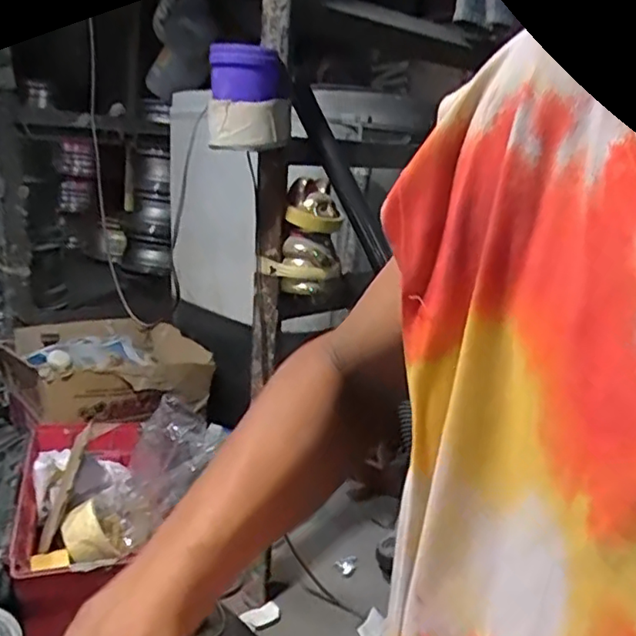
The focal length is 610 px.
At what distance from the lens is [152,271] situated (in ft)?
8.201

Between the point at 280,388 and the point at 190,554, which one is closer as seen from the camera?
the point at 190,554

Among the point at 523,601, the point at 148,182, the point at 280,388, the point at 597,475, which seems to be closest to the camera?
the point at 597,475

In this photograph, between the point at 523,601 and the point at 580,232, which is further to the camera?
the point at 523,601

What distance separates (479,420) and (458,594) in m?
0.091

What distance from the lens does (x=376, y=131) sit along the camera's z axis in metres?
1.235

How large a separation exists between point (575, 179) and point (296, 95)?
0.604 meters

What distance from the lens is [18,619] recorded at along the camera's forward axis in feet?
2.326

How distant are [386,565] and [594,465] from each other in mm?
890

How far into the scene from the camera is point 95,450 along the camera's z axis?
109.3 centimetres

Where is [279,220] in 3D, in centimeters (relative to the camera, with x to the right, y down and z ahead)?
(-4.8, -12.2, 76.7)

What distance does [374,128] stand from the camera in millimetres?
1224

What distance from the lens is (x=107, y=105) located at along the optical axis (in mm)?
1372

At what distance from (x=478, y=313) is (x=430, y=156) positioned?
82mm

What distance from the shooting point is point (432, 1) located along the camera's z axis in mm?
1553

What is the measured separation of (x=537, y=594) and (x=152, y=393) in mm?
1077

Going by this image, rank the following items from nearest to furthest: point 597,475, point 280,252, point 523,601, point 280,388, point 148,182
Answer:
point 597,475
point 523,601
point 280,388
point 280,252
point 148,182

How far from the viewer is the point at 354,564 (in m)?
1.066

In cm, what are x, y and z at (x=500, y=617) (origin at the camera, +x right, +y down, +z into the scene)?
(8.0, 13.1, 26.7)

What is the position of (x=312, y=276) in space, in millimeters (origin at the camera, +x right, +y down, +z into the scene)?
(-7, -53, 790)

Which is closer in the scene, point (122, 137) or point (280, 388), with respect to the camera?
point (280, 388)

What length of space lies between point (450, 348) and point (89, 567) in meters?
0.630

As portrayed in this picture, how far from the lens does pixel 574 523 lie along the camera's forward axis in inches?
8.30
